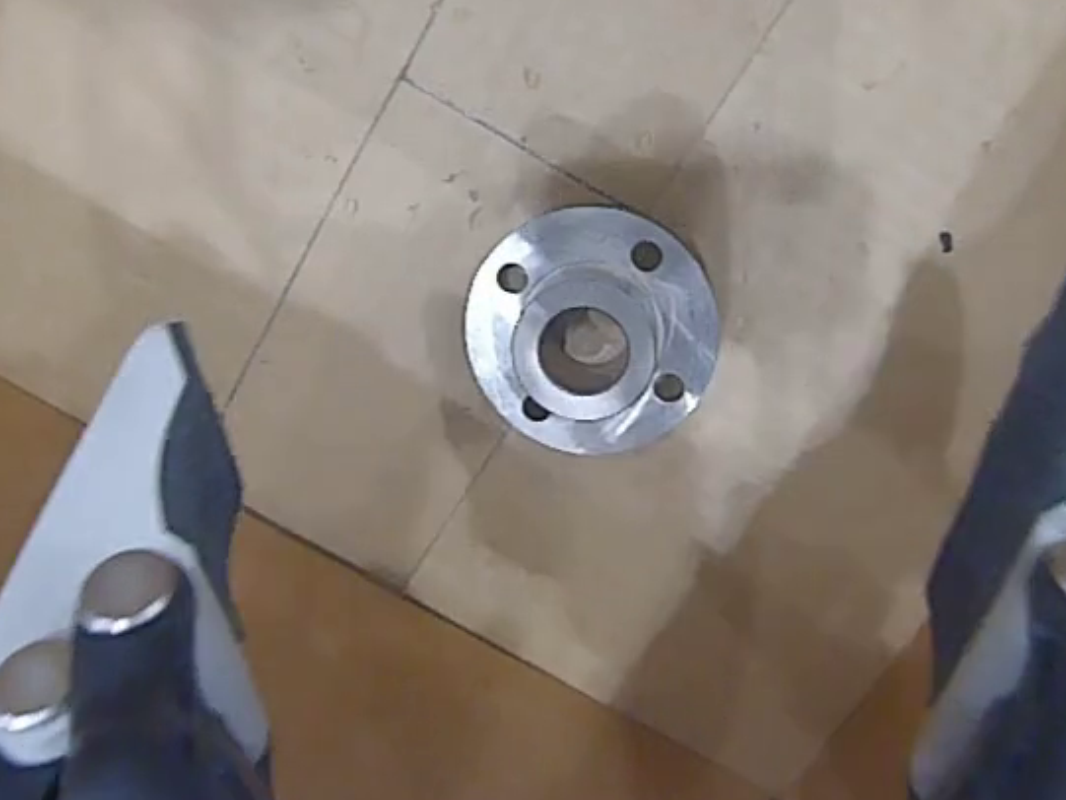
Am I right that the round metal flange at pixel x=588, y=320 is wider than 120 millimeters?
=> no
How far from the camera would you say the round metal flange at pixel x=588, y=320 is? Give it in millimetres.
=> 207 millimeters
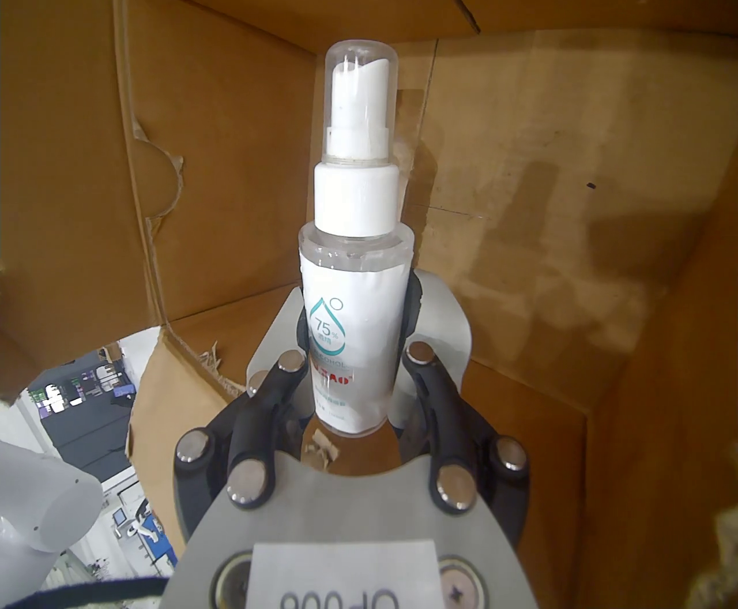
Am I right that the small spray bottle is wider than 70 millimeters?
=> no
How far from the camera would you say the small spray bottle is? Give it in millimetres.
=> 88 millimeters
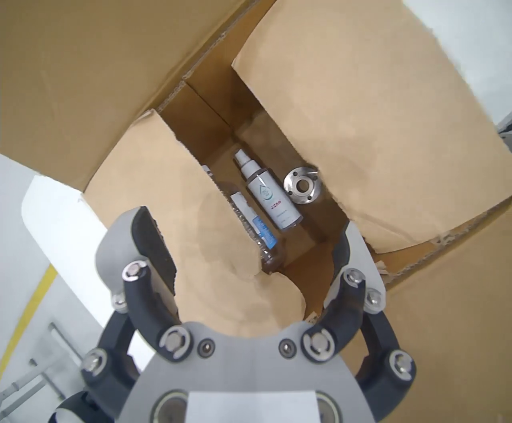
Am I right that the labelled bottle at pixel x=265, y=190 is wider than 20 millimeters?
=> yes
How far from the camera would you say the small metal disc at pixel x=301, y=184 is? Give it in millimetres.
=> 279 millimeters
